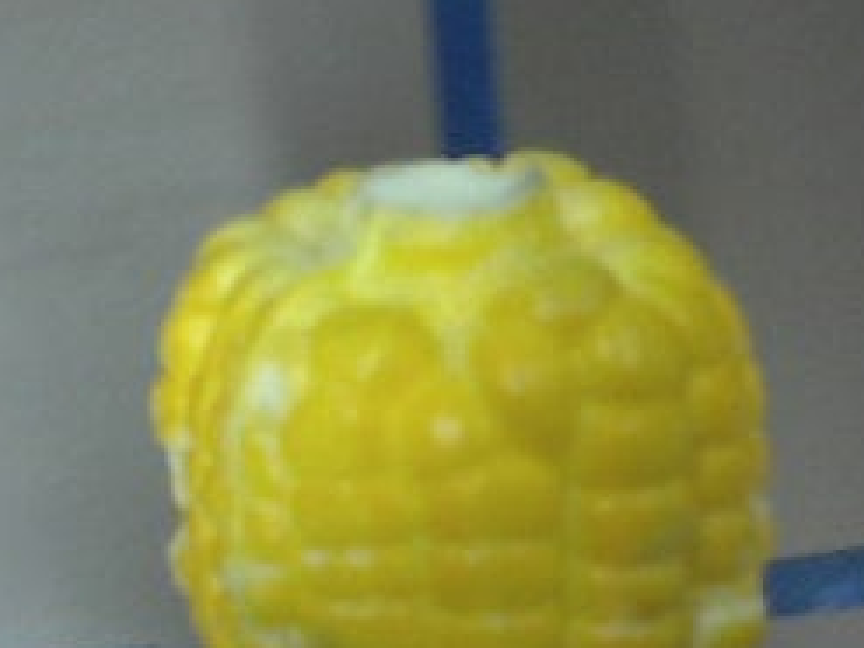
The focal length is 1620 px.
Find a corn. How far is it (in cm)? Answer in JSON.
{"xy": [459, 387], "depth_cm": 11.8}
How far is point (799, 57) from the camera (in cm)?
26.6
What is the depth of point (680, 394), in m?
0.12
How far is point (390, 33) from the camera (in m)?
0.27
